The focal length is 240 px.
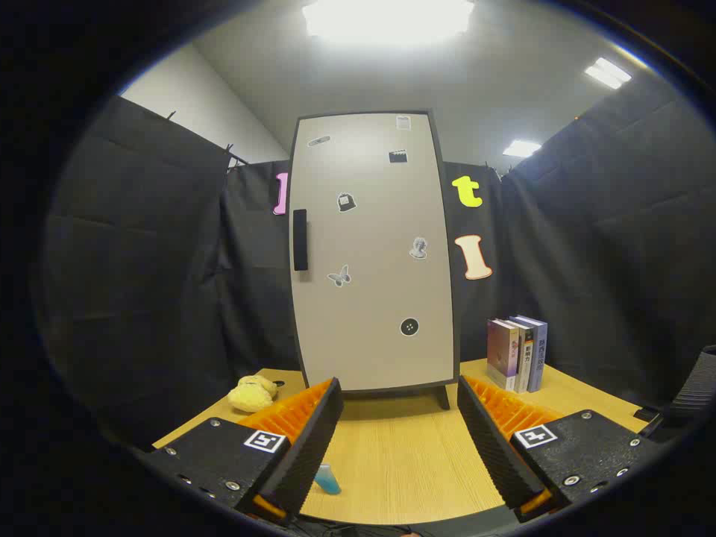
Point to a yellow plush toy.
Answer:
[252, 393]

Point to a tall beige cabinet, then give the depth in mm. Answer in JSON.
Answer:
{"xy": [373, 253], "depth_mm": 519}

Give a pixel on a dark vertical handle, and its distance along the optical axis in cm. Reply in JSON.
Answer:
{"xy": [300, 239], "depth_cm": 52.3}

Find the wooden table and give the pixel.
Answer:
(395, 455)

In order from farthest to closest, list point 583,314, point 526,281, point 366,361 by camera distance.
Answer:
point 526,281 > point 583,314 > point 366,361

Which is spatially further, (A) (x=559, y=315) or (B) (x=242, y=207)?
(B) (x=242, y=207)

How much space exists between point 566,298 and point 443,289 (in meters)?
0.851

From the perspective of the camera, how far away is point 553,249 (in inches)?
36.68

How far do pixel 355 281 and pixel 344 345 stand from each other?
6.42 inches

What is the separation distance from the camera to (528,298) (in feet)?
3.520

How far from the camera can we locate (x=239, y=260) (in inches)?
47.05

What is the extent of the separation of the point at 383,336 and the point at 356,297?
11.3 centimetres

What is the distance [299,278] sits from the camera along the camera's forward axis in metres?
0.533

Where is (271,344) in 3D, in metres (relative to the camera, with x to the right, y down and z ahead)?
(-0.451, 0.423, 1.126)

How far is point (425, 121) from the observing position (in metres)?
0.523

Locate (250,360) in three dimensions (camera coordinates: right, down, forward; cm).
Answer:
(-57.7, 52.7, 110.2)

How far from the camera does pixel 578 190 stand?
755 millimetres

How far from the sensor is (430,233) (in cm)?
50.6

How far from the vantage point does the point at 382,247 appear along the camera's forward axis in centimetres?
51.8

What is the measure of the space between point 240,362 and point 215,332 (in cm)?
21.5

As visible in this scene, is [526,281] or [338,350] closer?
[338,350]
